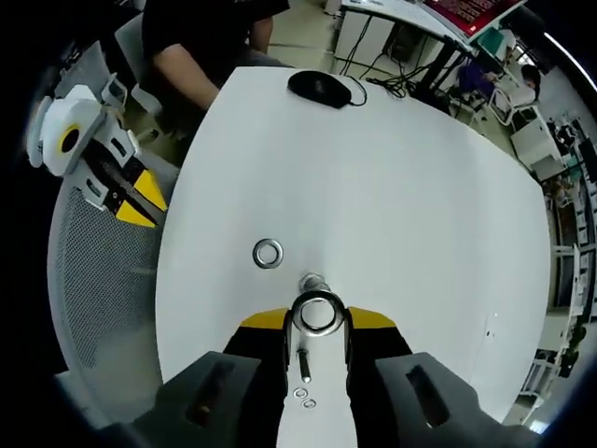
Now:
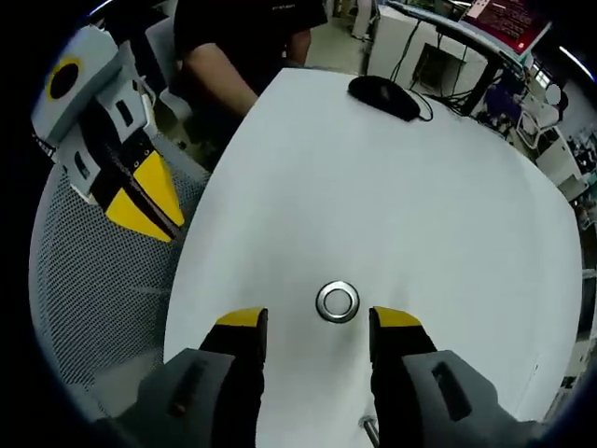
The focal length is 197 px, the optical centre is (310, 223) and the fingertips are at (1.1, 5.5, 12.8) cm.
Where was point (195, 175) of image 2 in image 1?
[168, 173]
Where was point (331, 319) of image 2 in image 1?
[264, 266]
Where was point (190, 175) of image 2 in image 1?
[165, 173]
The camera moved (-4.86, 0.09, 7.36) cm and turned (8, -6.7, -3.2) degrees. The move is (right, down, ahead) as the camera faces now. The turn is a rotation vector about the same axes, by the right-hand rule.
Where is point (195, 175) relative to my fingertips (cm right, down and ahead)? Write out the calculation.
Same point in image 1: (168, 173)
Lens distortion: too large to triangulate
Depth by eye: about 18.6 cm
Right of the camera: about -12.6 cm
Down from the camera: about -5.2 cm
From the fingertips = (right, down, depth) - fingertips = (-12.6, -5.2, 18.6) - (1.1, 5.5, 12.8) = (-13.7, -10.7, 5.8) cm
Between the fingers? no
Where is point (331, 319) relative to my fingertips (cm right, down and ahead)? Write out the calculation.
Same point in image 1: (264, 266)
Lens distortion: too large to triangulate
Depth by eye: about 14.8 cm
Right of the camera: about 1.7 cm
Down from the camera: about 7.9 cm
From the fingertips = (right, down, depth) - fingertips = (1.7, 7.9, 14.8) - (1.1, 5.5, 12.8) = (0.6, 2.4, 2.0) cm
Between the fingers? no
